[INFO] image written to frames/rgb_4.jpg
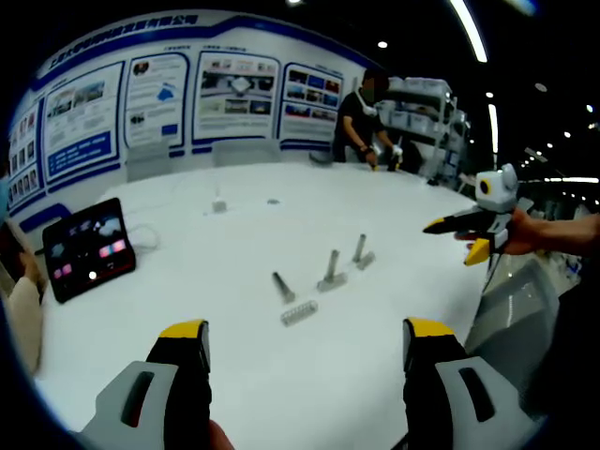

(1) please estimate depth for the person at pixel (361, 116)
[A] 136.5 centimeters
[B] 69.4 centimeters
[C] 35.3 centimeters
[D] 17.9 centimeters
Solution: [A]
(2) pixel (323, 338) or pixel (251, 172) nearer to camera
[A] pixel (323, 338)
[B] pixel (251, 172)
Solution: [A]
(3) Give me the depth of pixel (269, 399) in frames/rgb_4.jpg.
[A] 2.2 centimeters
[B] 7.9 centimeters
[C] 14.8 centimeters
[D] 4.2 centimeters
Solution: [C]
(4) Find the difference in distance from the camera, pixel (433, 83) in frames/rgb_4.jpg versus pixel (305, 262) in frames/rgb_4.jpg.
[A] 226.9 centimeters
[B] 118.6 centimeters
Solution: [B]
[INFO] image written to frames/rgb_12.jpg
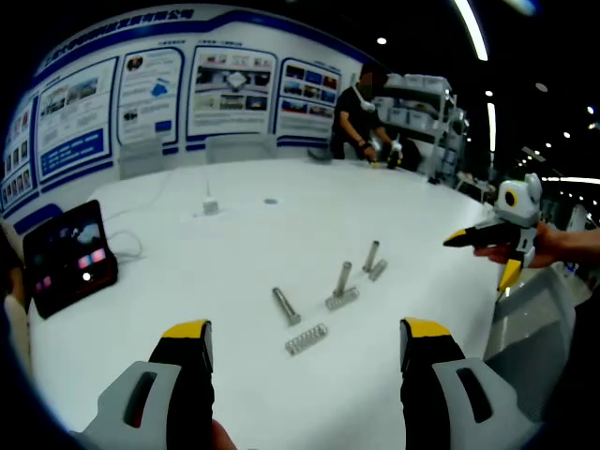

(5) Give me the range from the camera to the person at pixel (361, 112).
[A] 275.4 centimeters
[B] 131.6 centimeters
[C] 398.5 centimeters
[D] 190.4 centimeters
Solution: [B]
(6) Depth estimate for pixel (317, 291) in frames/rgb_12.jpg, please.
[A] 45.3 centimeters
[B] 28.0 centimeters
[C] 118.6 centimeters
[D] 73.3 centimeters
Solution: [B]
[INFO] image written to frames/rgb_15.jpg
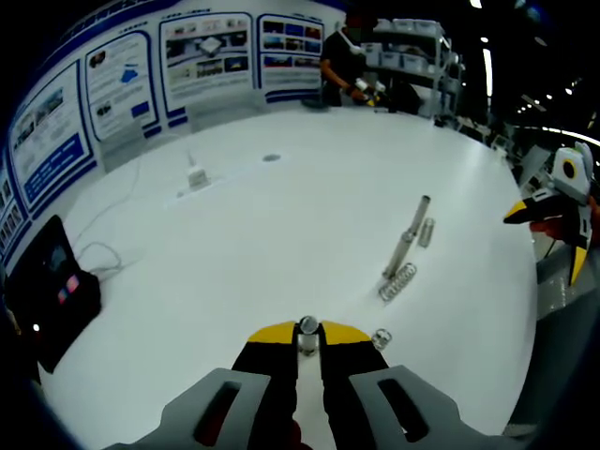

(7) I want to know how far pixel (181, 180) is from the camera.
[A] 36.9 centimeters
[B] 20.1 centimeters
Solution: [A]
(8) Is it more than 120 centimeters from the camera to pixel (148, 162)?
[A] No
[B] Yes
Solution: [A]
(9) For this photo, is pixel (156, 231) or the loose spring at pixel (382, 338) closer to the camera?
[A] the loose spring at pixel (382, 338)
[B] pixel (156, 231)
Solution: [A]
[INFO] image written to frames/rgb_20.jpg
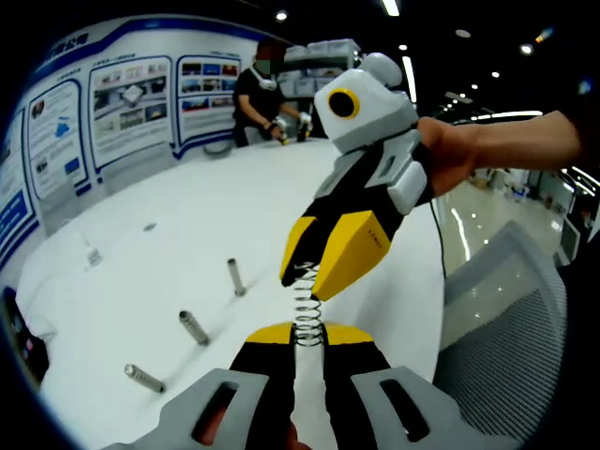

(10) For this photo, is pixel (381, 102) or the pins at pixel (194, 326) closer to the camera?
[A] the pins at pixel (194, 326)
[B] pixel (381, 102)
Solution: [B]
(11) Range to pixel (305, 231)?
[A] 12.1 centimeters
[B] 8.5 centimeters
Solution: [A]
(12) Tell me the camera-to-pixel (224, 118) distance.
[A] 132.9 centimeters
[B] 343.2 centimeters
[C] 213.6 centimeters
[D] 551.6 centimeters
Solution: [C]
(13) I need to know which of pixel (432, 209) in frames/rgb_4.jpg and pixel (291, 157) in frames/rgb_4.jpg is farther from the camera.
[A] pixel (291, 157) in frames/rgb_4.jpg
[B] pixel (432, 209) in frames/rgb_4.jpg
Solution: [A]
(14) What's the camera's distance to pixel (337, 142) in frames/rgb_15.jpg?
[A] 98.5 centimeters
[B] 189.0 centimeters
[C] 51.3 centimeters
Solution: [C]
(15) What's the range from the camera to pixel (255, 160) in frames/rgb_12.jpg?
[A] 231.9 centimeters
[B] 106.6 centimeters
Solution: [B]
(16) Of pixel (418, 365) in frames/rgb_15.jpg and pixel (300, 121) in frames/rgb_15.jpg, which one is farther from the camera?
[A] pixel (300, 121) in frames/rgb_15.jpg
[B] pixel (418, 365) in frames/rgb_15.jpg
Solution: [A]
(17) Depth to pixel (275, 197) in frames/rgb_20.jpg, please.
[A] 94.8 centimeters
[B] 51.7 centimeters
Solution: [B]
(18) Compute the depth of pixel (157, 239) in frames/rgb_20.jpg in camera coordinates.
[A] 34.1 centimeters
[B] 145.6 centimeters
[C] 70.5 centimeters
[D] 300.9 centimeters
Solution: [A]
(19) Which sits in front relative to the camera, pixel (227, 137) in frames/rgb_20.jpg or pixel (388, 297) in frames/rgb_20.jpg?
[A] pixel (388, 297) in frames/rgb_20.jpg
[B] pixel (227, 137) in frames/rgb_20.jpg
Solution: [A]
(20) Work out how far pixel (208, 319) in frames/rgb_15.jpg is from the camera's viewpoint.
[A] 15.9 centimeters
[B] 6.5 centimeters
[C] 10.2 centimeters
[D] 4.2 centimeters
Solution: [A]
